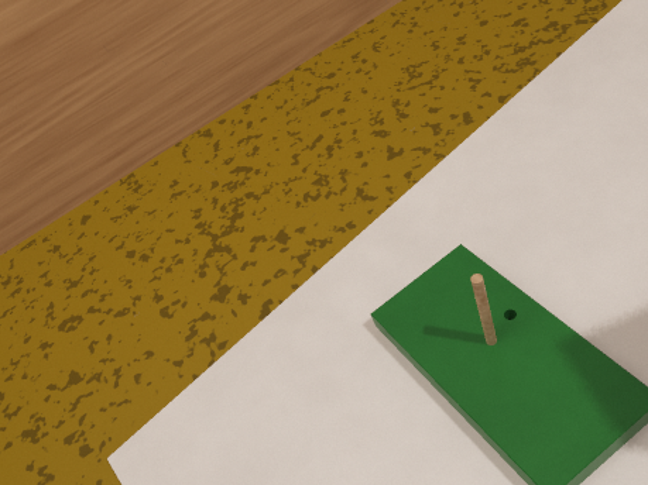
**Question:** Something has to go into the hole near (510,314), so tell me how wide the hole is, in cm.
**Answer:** approximately 0.6 centimeters

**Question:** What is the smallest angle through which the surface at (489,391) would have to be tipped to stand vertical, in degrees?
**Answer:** approximately 90 deg

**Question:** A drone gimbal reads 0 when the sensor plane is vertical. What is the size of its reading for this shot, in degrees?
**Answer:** approximately 45 deg

